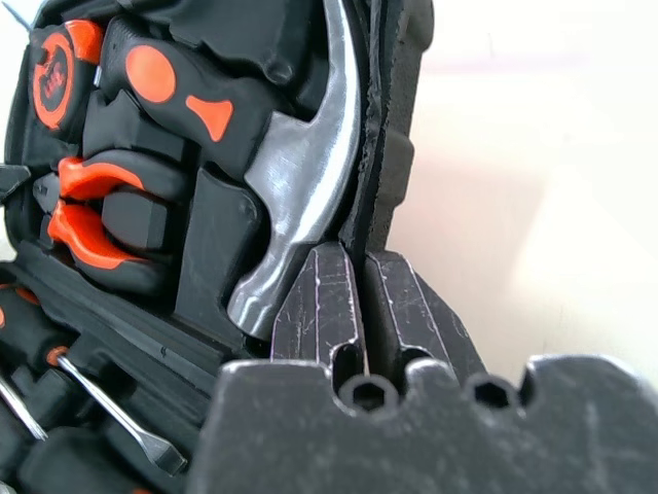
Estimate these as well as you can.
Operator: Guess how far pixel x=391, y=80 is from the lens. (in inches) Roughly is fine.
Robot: Roughly 4in.
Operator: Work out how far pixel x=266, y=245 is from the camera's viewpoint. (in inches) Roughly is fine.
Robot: Roughly 5in.
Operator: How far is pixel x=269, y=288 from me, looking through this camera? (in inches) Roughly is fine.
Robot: Roughly 4in.
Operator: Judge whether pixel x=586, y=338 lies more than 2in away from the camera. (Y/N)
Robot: Y.
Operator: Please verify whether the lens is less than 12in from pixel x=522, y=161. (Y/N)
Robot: Y.
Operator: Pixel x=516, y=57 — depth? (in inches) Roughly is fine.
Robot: Roughly 8in.
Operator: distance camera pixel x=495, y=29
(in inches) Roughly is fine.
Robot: Roughly 9in.
